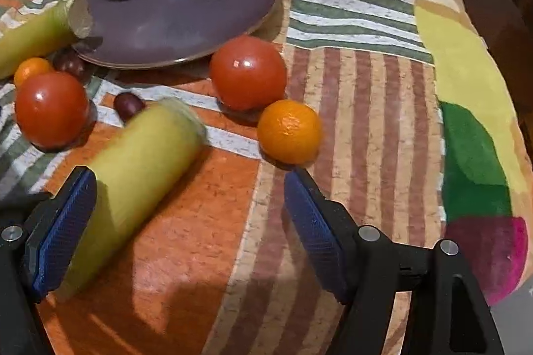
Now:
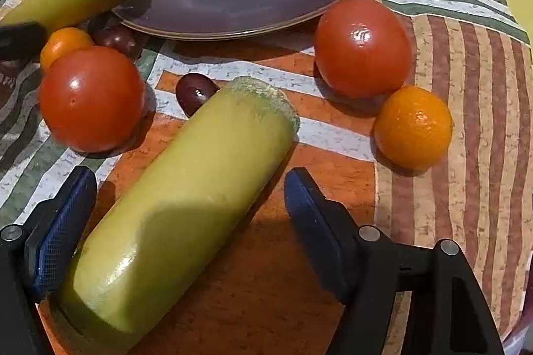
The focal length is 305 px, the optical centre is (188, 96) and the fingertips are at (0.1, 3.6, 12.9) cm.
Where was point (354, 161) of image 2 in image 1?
[244, 157]
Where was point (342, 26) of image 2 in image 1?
[227, 58]
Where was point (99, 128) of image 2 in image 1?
[54, 131]
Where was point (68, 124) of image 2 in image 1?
[32, 127]
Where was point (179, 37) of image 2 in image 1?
[119, 67]
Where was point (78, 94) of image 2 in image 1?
[40, 107]
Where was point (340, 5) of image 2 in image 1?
[232, 42]
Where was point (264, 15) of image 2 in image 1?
[183, 50]
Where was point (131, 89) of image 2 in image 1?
[79, 104]
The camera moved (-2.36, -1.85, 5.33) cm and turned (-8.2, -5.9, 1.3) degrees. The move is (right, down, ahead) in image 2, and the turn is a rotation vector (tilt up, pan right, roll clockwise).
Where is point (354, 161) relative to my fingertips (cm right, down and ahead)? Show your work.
In image 1: (244, 157)
Lens distortion: too large to triangulate
Depth by eye ≈ 11.7 cm
Right of the camera ≈ 7.3 cm
Down from the camera ≈ 2.8 cm
From the fingertips = (right, down, depth) - fingertips = (7.3, 2.8, 11.7) - (0.1, 3.6, 12.9) = (7.2, -0.8, -1.2) cm
Would the fingertips close on that exact spot? no
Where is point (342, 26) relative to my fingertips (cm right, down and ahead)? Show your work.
In image 1: (227, 58)
Lens distortion: too large to triangulate
Depth by eye ≈ 11.1 cm
Right of the camera ≈ 6.3 cm
Down from the camera ≈ -2.8 cm
From the fingertips = (right, down, depth) - fingertips = (6.3, -2.8, 11.1) - (0.1, 3.6, 12.9) = (6.2, -6.4, -1.8) cm
Would the fingertips close on that exact spot? no
